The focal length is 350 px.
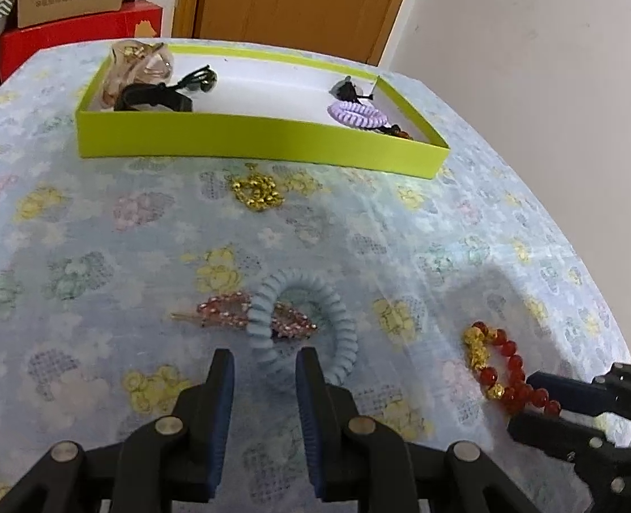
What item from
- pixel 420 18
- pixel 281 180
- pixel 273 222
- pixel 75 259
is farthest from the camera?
pixel 420 18

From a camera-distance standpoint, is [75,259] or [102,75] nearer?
[75,259]

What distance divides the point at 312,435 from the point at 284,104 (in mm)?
283

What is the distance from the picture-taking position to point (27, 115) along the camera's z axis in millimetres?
192

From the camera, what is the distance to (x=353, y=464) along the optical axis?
2.72 inches

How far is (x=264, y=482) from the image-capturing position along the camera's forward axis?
0.10 meters

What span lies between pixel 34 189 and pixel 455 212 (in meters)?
0.30

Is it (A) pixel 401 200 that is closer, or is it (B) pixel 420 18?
(A) pixel 401 200

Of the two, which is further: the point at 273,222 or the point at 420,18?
the point at 420,18

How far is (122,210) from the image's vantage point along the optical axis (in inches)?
6.36

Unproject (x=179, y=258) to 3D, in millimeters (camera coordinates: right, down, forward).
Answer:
(-64, 1, 155)

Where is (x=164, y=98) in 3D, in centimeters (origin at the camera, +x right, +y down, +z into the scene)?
(-10.8, -12.0, 22.2)

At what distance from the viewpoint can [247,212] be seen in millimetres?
189

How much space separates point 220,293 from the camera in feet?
0.49

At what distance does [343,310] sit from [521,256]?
19.8 cm

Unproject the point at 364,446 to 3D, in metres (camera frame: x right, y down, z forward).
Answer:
(0.013, 0.043, 0.071)

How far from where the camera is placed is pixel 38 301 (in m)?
0.11

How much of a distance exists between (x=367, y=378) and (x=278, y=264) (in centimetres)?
7.0

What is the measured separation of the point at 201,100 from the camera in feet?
0.86

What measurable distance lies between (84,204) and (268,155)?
0.399ft

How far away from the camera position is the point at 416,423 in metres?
0.14

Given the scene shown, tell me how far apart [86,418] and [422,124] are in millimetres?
327

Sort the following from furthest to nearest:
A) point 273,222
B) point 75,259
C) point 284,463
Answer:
point 273,222 > point 75,259 > point 284,463
